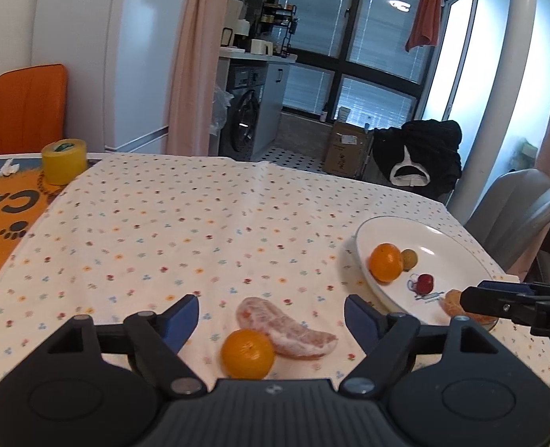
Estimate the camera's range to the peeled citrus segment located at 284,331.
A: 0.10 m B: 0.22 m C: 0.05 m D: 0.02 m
B
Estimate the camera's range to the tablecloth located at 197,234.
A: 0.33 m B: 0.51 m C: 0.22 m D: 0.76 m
A
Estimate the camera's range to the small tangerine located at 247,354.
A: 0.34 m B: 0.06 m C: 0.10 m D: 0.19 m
D
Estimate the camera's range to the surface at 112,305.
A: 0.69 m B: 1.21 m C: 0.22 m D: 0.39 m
C
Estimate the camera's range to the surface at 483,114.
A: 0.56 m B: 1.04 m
B
